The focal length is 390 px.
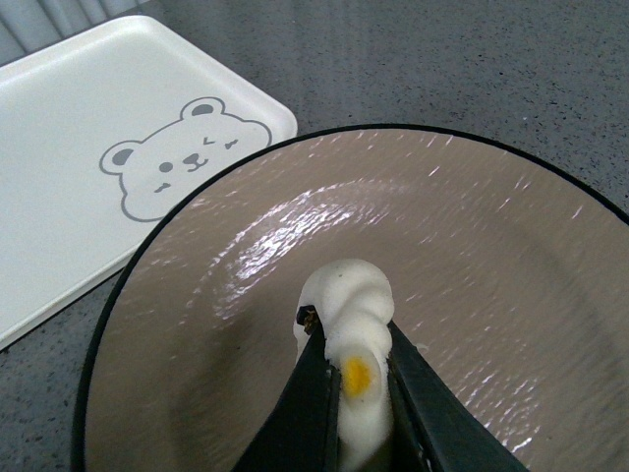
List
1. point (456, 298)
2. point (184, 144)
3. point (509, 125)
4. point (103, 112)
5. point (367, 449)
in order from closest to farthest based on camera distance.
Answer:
point (367, 449) → point (456, 298) → point (509, 125) → point (184, 144) → point (103, 112)

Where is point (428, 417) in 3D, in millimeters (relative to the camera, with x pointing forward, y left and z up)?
(64, -19, -29)

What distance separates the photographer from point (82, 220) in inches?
9.88

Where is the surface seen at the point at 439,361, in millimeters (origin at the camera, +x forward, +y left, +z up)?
(151, -48, -46)

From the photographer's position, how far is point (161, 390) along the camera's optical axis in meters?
0.147

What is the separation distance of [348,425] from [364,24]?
1.275ft

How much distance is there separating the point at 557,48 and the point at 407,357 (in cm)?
34.2

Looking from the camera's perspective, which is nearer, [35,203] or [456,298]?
[456,298]

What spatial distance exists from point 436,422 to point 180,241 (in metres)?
0.142

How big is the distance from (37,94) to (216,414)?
14.08 inches

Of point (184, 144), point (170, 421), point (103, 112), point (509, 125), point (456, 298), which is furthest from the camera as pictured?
point (103, 112)

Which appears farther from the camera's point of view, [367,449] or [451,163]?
[451,163]

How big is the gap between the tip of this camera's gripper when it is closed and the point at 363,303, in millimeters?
16

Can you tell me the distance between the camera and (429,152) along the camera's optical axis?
0.188 metres

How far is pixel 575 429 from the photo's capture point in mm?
130

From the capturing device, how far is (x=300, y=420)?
0.206 feet

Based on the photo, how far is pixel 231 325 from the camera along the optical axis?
0.171m

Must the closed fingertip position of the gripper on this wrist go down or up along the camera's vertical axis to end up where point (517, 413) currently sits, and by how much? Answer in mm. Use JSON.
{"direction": "down", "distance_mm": 42}

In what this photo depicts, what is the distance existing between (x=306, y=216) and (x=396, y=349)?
122 millimetres

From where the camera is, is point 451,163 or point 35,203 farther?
point 35,203

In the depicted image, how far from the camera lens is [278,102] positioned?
0.295 m

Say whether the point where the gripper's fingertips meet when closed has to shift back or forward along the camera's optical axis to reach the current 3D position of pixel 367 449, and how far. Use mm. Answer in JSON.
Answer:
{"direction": "back", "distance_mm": 34}

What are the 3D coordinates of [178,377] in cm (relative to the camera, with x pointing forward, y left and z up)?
(15.3, 5.3, -5.3)

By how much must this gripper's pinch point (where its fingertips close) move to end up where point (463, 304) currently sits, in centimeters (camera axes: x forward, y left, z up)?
(6.2, -5.2, -0.8)

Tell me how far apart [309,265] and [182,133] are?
0.584 feet

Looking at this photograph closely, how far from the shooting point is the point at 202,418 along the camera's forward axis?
0.147 meters

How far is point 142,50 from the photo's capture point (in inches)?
15.30
